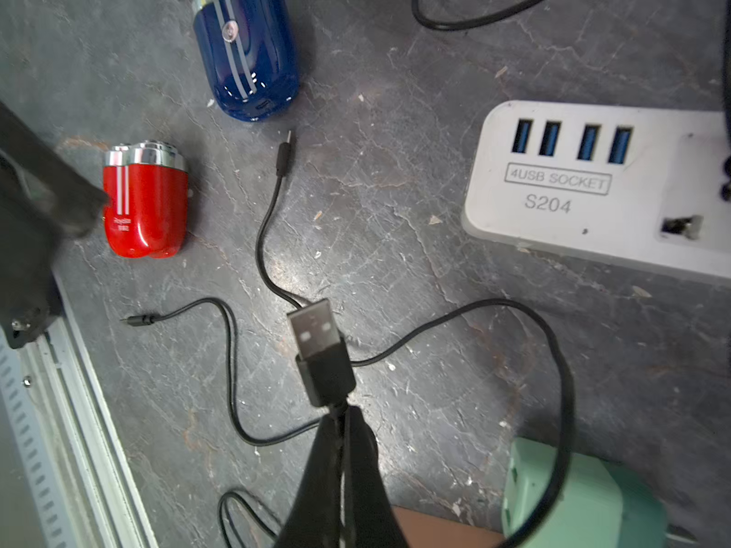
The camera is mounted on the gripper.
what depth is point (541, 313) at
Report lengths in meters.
0.152 m.

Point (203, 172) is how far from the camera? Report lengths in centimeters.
20.0 cm.

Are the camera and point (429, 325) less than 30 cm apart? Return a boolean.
True

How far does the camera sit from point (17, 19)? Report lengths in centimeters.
25.6 cm.

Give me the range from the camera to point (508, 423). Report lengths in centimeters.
15.6 cm.

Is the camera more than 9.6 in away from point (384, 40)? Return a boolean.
False

